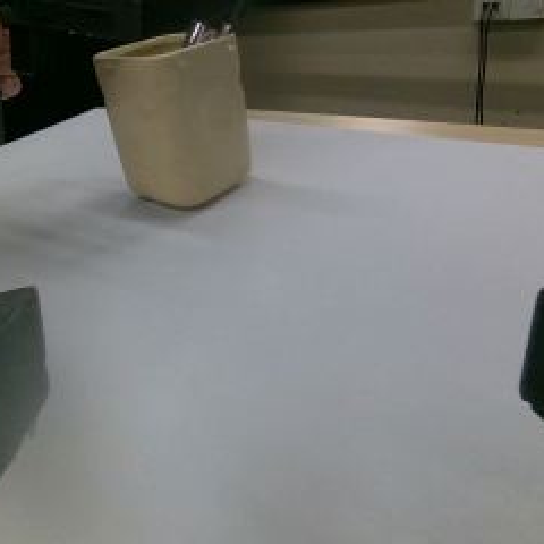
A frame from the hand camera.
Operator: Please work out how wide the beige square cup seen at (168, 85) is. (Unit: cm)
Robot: Around 9.6 centimeters
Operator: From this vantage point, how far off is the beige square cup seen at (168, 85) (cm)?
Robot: Around 30.9 centimeters
